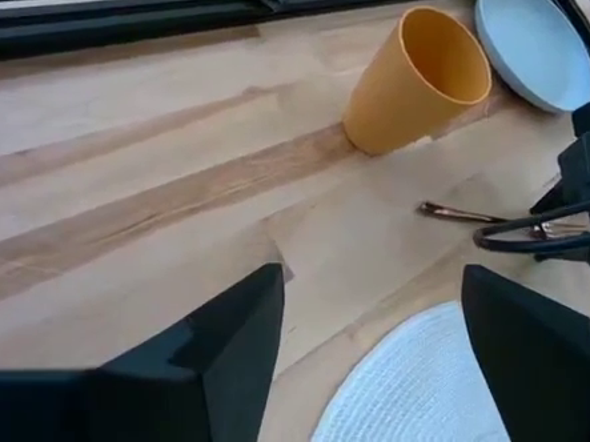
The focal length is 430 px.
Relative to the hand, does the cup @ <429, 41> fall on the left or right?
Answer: right
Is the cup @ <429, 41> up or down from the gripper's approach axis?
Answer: up
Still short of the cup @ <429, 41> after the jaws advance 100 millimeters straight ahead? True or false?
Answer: true
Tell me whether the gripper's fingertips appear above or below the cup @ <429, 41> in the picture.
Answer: below
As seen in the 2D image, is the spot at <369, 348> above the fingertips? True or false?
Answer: false
